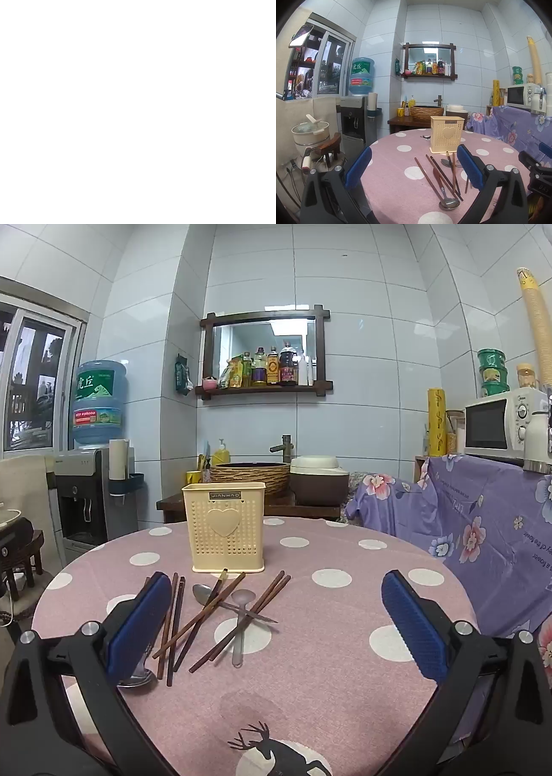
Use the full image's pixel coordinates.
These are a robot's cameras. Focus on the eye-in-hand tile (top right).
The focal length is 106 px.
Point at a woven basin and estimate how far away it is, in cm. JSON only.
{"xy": [427, 112], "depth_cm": 102.8}
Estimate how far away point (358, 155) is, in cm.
8.0
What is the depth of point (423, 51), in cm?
133.8
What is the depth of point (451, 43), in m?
1.234
